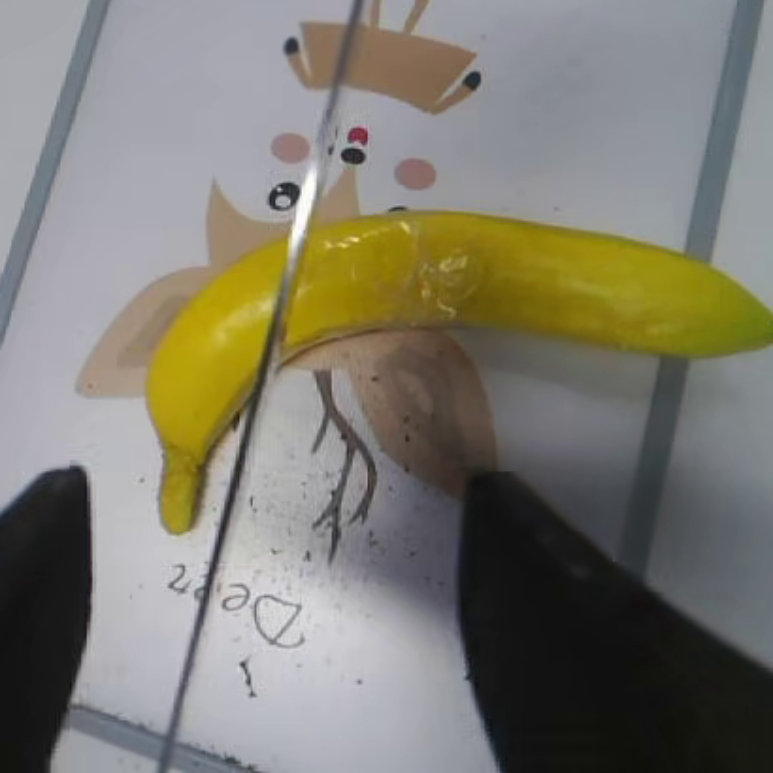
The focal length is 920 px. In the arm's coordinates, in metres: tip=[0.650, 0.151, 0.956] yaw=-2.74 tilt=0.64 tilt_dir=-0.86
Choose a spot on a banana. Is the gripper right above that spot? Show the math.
Banana: pixel (394, 268)
Spot straight below the gripper: (387, 533)
Offset right in the image: about 0.008 m
Offset up in the image: about 0.074 m
Image right, in the arm's axes = (cos(yaw), sin(yaw)) = (cos(-2.74), sin(-2.74)) = (-0.920, -0.391)
Image up, in the arm's axes = (-sin(yaw), cos(yaw)) = (0.391, -0.920)
Move = offset right * image right + offset up * image up = 0.008 * (-0.920, -0.391) + 0.074 * (0.391, -0.920) = (0.022, -0.071) m
Target = tip + move = (0.650, 0.151) + (0.022, -0.071) = (0.672, 0.080) m
Length of the move = sqrt(0.022^2 + (-0.071)^2) = 0.074 m
Lined up (within 0.02 m)? 0.074 >= 0.02, so no
